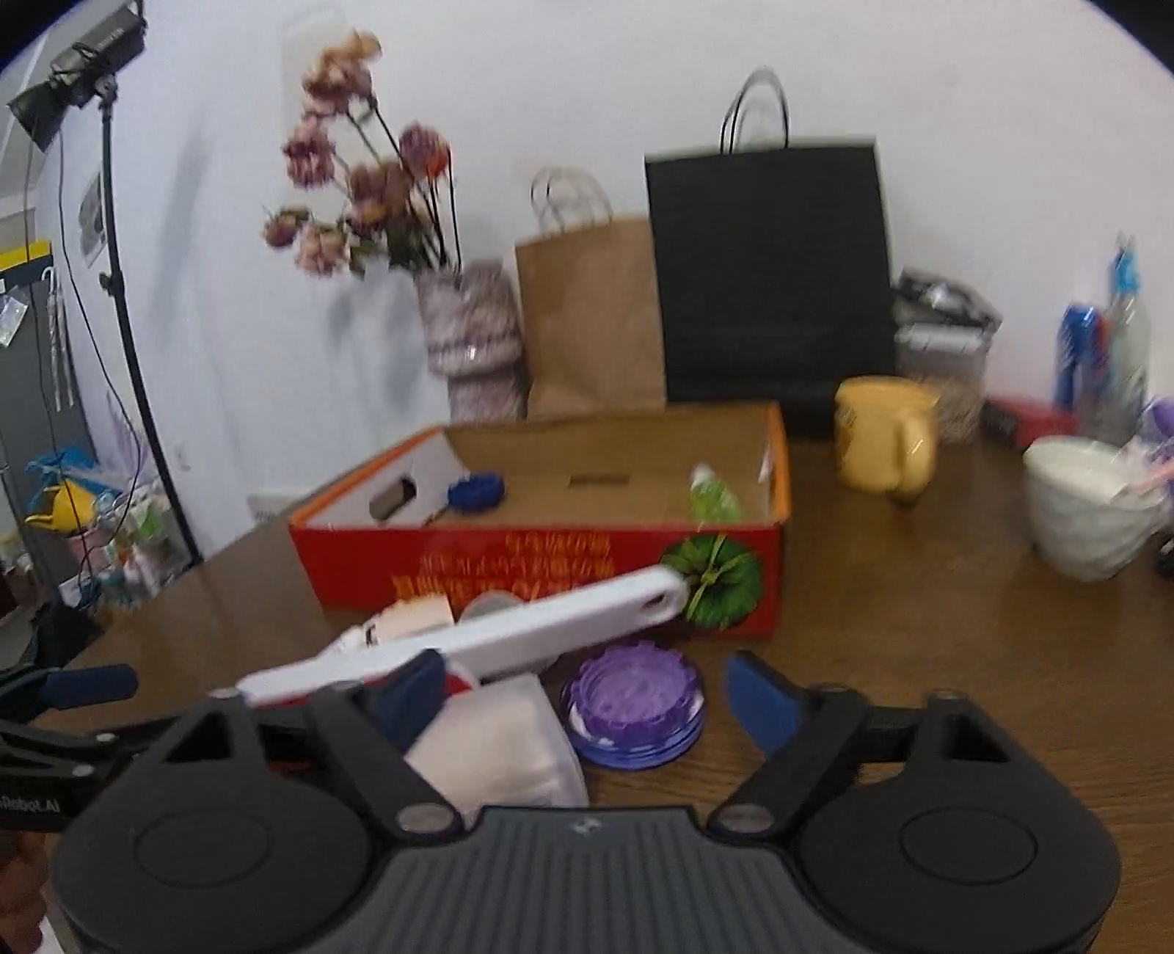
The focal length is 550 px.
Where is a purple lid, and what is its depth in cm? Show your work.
Pixel: (629, 697)
Opposite edges: (574, 706), (696, 684)
Size in the image = sqrt((696 - 574)**2 + (706 - 684)**2) = 124 px
Real size ~ 5.4 cm
Distance = focal length * real size / size in the image = 550 * 5.4 / 124 = 24.0 cm
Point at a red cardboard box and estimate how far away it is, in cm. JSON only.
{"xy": [596, 492], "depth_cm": 49.7}
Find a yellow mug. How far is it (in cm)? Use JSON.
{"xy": [886, 419], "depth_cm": 39.3}
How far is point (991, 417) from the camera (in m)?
0.499
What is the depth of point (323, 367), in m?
0.955
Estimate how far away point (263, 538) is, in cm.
53.5
